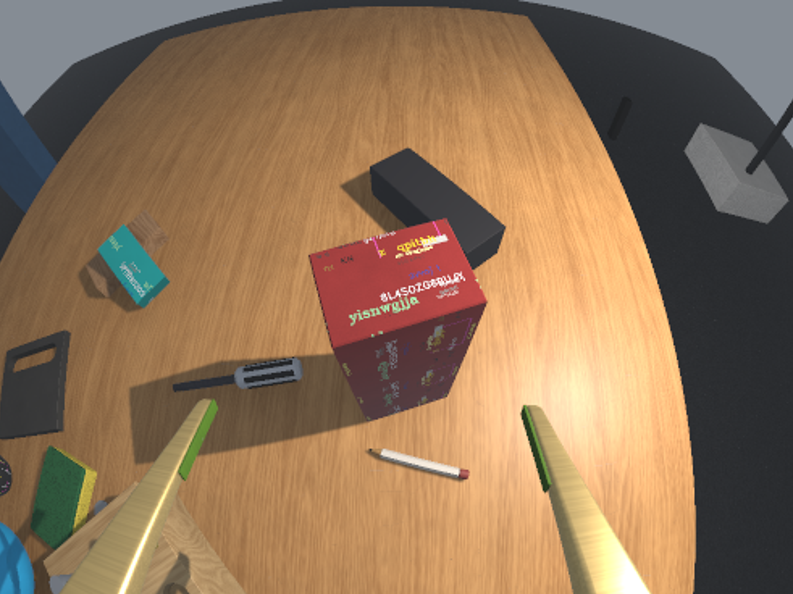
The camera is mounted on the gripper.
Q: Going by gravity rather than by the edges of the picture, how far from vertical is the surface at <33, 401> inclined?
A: Approx. 90°.
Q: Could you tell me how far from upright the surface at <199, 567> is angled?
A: Approx. 0°.
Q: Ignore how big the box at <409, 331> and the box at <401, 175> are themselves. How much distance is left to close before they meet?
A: Approx. 8 centimeters.
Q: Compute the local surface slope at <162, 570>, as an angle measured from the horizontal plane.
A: Approx. 0°.
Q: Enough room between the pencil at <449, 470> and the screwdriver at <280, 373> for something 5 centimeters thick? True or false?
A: True.
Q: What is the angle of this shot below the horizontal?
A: Approx. 61°.
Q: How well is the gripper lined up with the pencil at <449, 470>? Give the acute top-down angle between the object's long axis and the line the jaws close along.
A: Approx. 16°.
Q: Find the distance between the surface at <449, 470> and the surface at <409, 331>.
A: Approx. 17 centimeters.
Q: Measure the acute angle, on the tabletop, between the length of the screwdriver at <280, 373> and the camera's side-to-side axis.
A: Approx. 11°.
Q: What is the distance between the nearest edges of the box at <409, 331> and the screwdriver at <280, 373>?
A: Approx. 4 centimeters.
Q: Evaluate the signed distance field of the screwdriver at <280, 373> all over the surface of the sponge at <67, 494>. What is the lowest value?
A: Approx. 14 centimeters.
